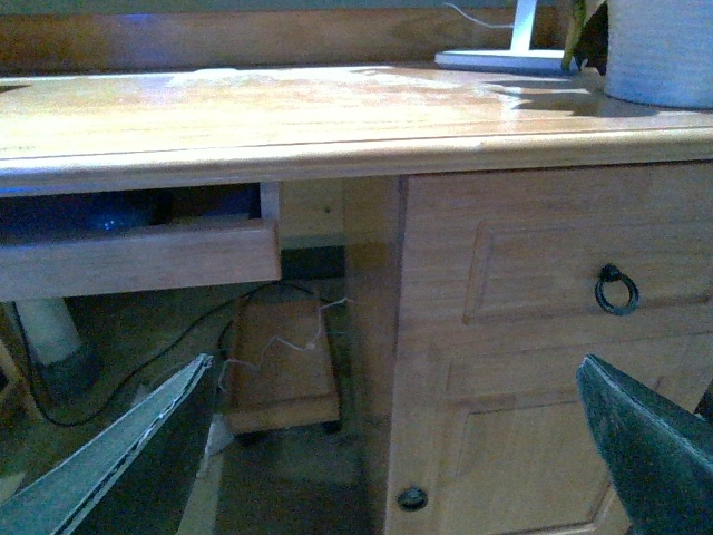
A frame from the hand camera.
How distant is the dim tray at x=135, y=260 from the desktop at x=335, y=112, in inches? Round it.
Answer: 9 in.
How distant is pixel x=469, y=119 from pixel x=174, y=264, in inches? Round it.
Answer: 11 in.
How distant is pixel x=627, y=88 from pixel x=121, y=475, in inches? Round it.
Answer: 21 in.
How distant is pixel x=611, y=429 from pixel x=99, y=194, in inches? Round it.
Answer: 14 in.
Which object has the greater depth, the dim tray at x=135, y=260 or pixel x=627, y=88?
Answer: Pixel x=627, y=88.
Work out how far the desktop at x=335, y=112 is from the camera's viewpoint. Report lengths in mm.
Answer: 418 mm.
